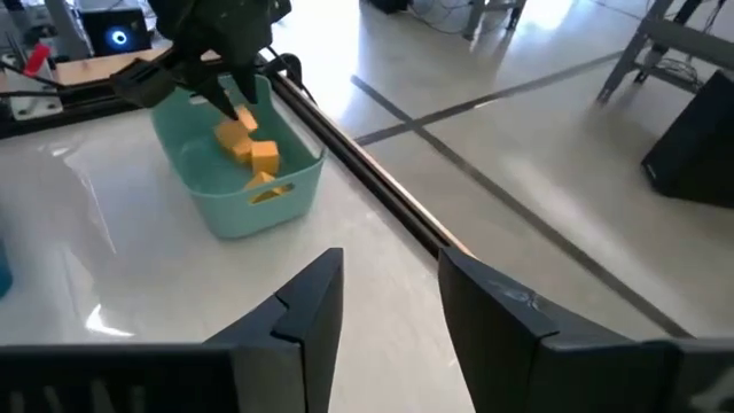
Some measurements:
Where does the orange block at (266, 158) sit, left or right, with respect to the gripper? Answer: Left.
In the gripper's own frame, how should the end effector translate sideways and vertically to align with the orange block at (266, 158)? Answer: 12.8 cm left / 5.0 cm down.
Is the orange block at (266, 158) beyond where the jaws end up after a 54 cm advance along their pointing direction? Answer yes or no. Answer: No.
